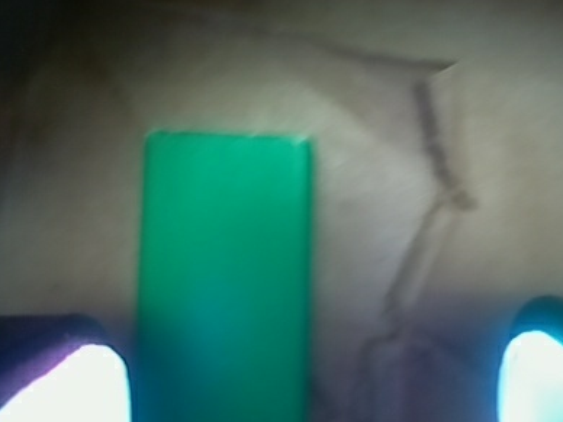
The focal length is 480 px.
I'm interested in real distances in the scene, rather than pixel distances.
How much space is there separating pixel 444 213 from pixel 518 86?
0.100 feet

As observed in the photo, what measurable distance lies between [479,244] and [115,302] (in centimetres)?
7.7

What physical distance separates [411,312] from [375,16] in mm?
61

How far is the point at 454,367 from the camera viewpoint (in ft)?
0.317

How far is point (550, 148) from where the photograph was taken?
0.094m

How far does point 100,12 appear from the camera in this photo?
0.334 ft

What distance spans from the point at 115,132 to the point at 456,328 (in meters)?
0.082

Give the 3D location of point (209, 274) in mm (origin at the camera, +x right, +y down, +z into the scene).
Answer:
(-14, 13, 97)

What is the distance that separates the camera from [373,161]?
98mm

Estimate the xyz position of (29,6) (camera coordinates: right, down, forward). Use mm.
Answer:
(-57, -46, 104)

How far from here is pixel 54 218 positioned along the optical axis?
104mm

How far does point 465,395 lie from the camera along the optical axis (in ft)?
0.316

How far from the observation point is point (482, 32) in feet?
0.311

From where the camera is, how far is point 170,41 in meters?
0.101

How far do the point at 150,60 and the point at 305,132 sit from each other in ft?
0.122

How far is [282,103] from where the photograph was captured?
9.9 centimetres

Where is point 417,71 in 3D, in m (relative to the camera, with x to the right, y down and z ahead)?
(0.028, -0.029, 0.096)

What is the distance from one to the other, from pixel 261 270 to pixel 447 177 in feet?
0.138
